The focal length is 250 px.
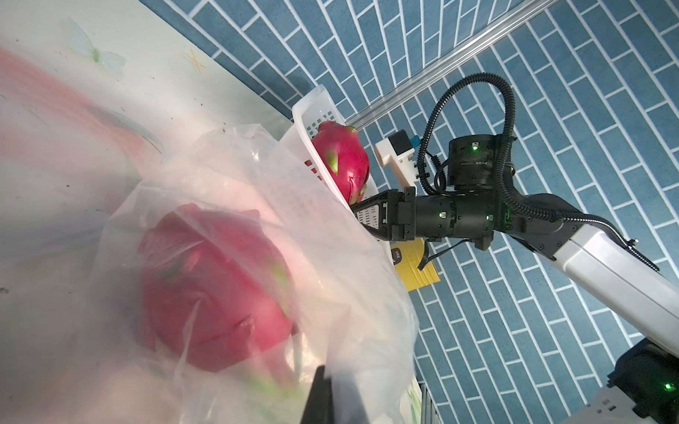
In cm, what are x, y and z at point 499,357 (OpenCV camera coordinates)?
(39.7, 34.1, 61.8)

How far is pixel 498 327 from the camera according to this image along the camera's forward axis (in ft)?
2.046

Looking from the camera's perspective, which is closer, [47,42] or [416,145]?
[47,42]

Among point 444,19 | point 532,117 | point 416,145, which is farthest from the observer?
point 532,117

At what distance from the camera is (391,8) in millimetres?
482

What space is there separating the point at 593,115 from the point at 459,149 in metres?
0.493

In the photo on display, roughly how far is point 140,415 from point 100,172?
15.1 centimetres

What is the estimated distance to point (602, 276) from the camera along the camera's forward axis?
0.277 metres

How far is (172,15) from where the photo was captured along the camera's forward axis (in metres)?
0.344

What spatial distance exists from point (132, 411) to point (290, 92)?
0.559m

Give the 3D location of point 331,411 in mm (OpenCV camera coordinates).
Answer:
(-2, 52, 68)

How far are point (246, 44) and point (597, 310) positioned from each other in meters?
0.870

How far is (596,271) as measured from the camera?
0.279 meters

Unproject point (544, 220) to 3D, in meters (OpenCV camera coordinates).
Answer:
(0.238, 0.010, 0.299)

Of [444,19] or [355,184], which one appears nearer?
[355,184]

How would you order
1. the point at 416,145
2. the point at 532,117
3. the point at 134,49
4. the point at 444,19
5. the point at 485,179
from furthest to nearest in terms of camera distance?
the point at 532,117 > the point at 444,19 > the point at 416,145 > the point at 485,179 > the point at 134,49

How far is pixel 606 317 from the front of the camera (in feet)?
1.825

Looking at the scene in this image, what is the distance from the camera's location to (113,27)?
243 millimetres

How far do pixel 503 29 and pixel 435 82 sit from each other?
0.574 ft

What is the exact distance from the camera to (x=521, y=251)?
620mm

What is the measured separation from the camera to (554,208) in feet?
1.001

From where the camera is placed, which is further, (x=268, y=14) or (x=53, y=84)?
(x=268, y=14)

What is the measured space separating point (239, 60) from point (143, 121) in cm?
27.6
